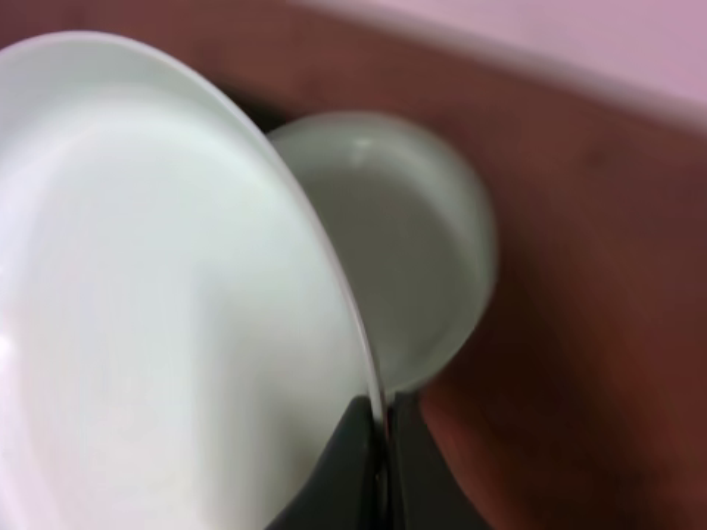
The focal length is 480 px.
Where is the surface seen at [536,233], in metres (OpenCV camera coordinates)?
(0.144, -0.025, 0.366)

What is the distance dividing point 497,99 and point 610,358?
0.24 meters

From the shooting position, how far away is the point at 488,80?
43.1 cm

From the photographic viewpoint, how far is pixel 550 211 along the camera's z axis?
377 millimetres

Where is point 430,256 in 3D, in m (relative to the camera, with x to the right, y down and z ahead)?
(0.056, -0.006, 0.343)

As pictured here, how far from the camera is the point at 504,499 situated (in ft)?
0.93

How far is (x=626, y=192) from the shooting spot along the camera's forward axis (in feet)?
1.29

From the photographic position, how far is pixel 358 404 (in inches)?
3.46

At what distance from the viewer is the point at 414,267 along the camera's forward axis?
1.105 feet

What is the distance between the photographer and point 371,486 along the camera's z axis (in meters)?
0.07

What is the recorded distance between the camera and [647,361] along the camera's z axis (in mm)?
330

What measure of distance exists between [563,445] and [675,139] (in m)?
0.31

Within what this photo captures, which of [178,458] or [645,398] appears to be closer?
[178,458]

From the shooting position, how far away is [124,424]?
0.12m

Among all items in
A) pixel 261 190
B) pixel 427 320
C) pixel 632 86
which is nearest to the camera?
pixel 261 190

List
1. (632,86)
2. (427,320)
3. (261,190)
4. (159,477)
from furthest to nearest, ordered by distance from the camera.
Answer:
(632,86)
(427,320)
(159,477)
(261,190)

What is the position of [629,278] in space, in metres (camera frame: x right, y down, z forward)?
(0.213, 0.011, 0.357)

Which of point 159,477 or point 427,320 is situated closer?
point 159,477

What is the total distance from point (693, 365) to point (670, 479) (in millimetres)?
85

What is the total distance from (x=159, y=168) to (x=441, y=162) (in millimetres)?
297

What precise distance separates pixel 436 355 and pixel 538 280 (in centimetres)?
10.9

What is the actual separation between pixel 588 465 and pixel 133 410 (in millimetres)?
285

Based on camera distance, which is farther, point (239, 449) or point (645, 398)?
point (645, 398)
